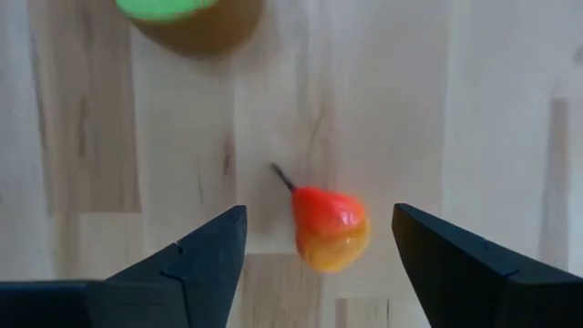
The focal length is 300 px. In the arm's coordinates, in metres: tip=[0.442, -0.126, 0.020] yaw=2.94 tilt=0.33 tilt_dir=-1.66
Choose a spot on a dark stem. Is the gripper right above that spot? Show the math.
Dark stem: at (276, 169)
Spot straight below the gripper: (325, 214)
Offset right in the image ≈ -0.019 m
Offset up in the image ≈ 0.015 m
Image right, in the arm's axes = (cos(yaw), sin(yaw)) = (cos(2.94), sin(2.94)) = (-0.980, 0.200)
Image up, in the arm's axes = (-sin(yaw), cos(yaw)) = (-0.200, -0.980)
Move = offset right × image right + offset up × image up = -0.019 × (-0.980, 0.200) + 0.015 × (-0.200, -0.980) = (0.016, -0.018) m
Target = tip + move = (0.442, -0.126) + (0.016, -0.018) = (0.458, -0.144) m
Distance to move = √(0.016² + (-0.018)²) = 0.024 m
Lined up (within 0.02 m)? 0.024 ≥ 0.02, so no
